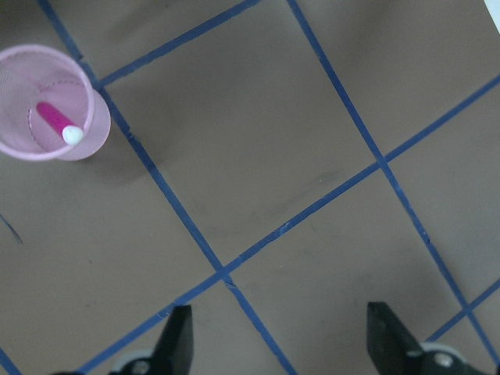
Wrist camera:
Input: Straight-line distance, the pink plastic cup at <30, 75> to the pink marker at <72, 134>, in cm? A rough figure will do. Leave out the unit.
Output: 10
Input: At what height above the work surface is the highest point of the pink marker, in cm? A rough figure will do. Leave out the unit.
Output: 12
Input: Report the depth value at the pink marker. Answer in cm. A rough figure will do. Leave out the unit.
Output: 28
